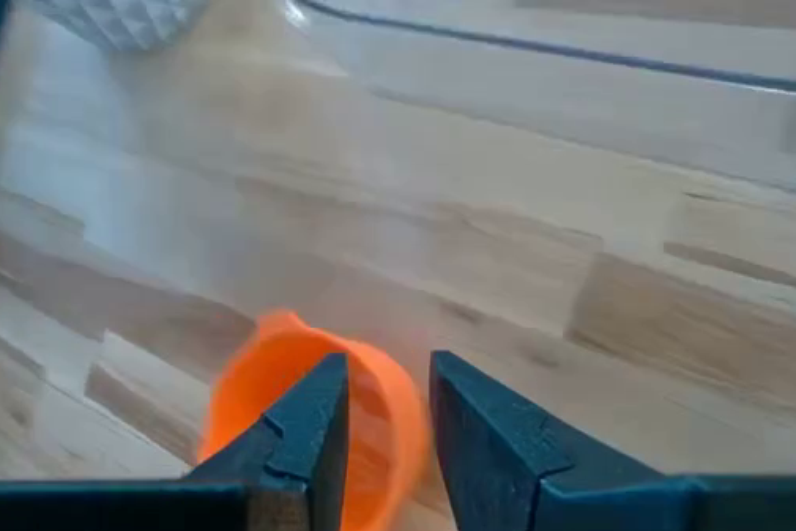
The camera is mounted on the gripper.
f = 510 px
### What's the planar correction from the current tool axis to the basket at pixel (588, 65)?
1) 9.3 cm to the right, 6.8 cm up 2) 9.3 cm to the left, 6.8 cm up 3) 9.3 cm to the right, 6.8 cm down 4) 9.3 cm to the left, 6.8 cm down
1

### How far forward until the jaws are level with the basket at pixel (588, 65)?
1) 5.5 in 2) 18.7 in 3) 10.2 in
1

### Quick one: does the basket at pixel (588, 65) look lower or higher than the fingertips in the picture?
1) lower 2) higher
2

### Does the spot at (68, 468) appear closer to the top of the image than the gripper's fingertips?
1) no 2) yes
1

